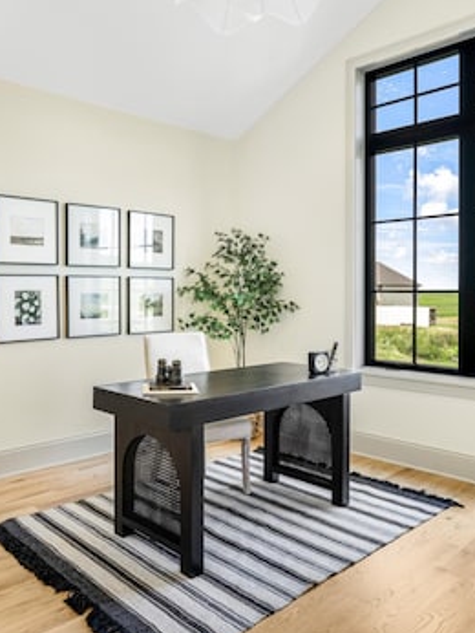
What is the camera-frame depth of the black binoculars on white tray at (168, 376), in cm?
290.0
